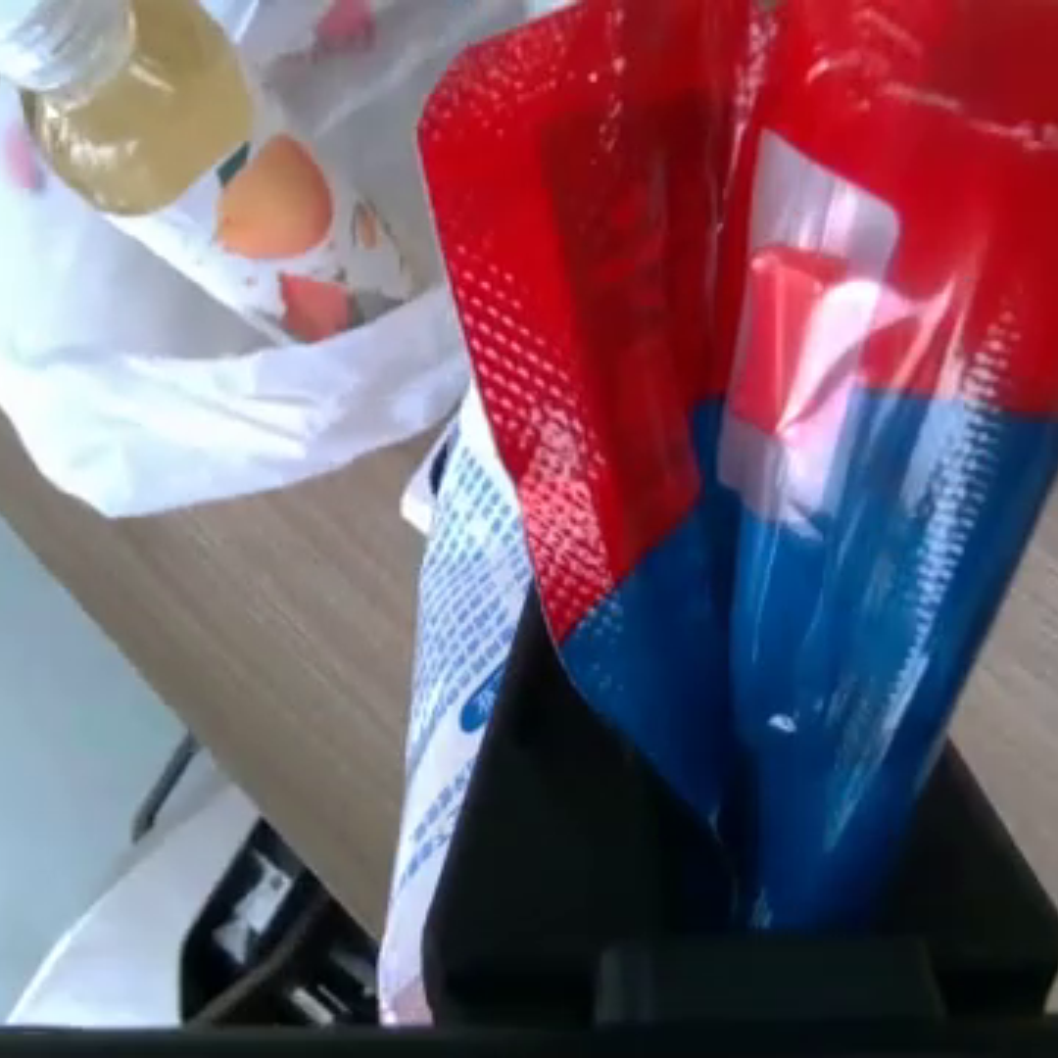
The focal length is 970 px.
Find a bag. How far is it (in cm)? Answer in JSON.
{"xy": [806, 207], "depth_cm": 5.8}
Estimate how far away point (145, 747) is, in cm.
125.3
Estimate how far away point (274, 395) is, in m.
0.311
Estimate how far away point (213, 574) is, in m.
0.376
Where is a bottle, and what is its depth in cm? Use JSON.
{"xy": [160, 130], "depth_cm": 26.1}
